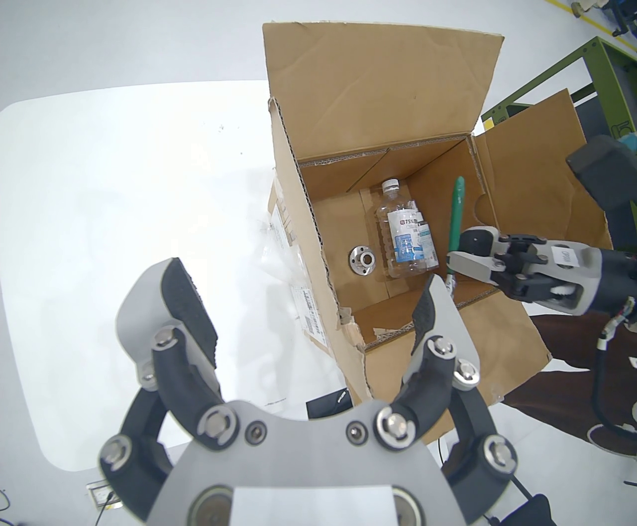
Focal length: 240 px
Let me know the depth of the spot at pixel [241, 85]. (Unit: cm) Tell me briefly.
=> Close to 42.6 cm.
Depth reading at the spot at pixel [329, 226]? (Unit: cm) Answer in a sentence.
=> I'd estimate 44.8 cm.
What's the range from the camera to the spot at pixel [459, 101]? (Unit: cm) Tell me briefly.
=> Roughly 29.9 cm.
